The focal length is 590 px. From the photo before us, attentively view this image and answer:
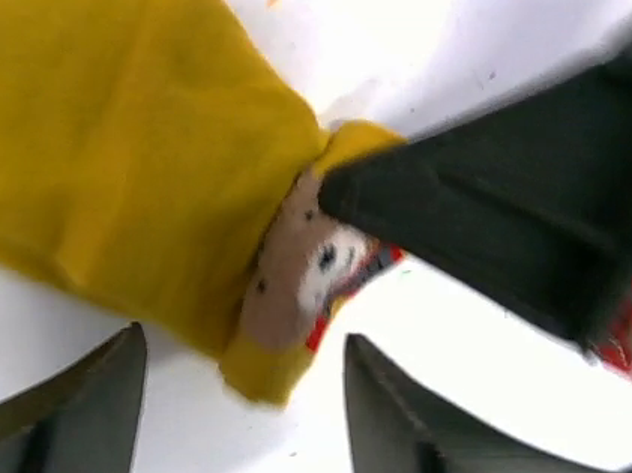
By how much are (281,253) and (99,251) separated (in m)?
0.052

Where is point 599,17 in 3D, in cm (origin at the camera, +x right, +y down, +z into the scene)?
(11.8, -9.1, 26.1)

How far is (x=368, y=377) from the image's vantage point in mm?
114

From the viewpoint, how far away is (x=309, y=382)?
8.47 inches

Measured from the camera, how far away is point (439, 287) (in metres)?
0.242

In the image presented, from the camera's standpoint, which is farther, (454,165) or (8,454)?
(454,165)

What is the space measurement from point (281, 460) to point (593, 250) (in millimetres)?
135

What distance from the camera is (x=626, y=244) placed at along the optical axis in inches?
5.10

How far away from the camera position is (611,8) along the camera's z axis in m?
0.264

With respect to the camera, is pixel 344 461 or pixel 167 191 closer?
pixel 167 191

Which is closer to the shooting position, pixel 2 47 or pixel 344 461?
pixel 2 47

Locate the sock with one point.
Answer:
(45, 135)

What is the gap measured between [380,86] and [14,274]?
0.424 ft

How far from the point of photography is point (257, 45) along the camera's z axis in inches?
6.84

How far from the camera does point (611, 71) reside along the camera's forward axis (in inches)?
5.38

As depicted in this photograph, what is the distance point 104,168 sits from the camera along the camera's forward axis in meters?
0.144

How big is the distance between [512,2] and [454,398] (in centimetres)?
16.4

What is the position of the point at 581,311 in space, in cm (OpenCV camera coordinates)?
(6.0, 1.7, 13.6)
